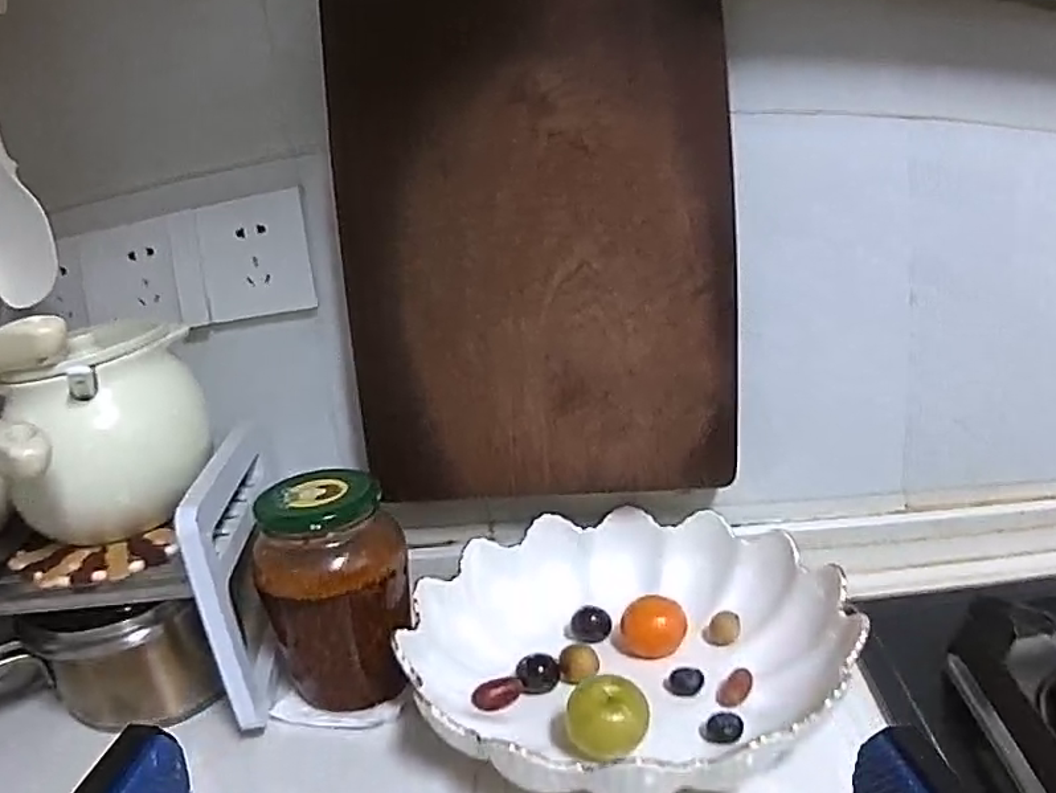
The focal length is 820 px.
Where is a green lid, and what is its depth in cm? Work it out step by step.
Location: (318, 502)
Edge pixels: (254, 514), (378, 489)
Size in the image = √((378 - 254)² + (514 - 489)²) = 126 px
True size ≈ 7.8 cm
Depth = focal length × true size / size in the image = 820 × 7.8 / 126 = 50.8 cm
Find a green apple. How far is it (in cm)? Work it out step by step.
Location: (606, 715)
Edge pixels: (566, 705), (646, 733)
Size in the image = √((646 - 566)² + (733 - 705)²) = 85 px
True size ≈ 4.7 cm
Depth = focal length × true size / size in the image = 820 × 4.7 / 85 = 45.3 cm
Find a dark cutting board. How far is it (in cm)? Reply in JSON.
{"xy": [531, 223], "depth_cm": 51.1}
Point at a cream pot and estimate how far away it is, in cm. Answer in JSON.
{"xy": [107, 434], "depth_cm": 45.6}
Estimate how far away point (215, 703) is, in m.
0.541
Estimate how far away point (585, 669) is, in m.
0.507
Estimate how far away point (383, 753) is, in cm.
48.2
